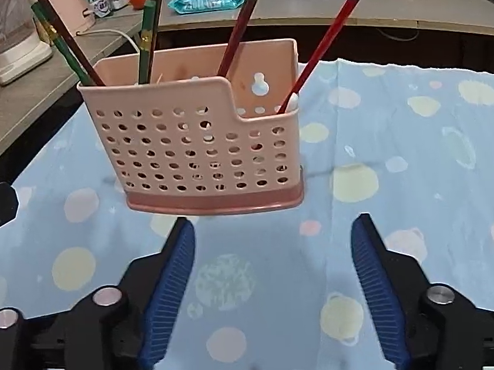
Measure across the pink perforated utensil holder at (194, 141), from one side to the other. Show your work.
Real size ≈ 16.0 cm
Opposite edges: (185, 47), (200, 214)
Size in the image = √((200 - 185)² + (214 - 47)²) = 168 px
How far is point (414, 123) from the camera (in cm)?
41.6
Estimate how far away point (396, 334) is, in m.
0.066
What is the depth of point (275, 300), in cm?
26.7
